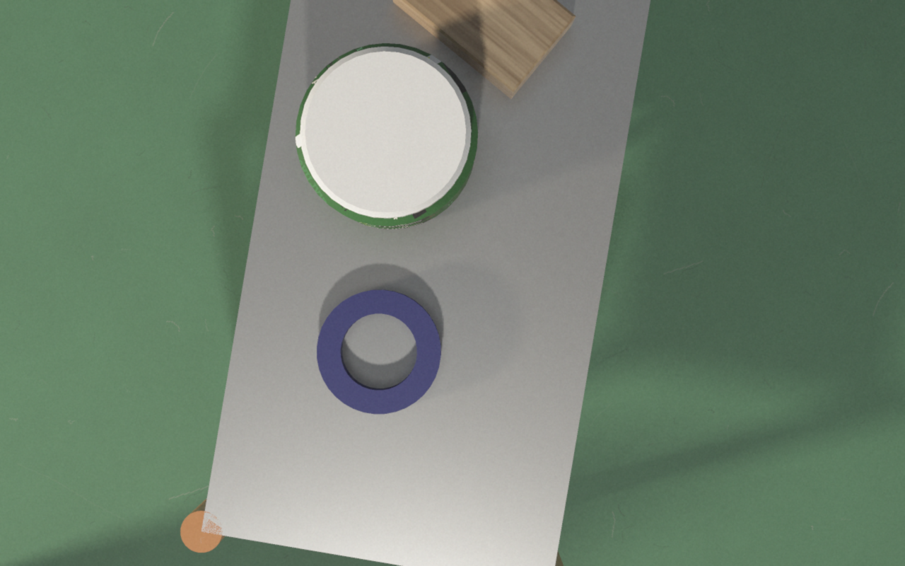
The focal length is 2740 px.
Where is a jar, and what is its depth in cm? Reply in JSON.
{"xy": [387, 136], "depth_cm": 105.1}
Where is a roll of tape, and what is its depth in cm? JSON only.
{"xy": [341, 375], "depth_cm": 114.5}
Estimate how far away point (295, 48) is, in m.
1.163
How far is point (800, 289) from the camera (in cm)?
158.9
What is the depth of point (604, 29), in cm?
116.3
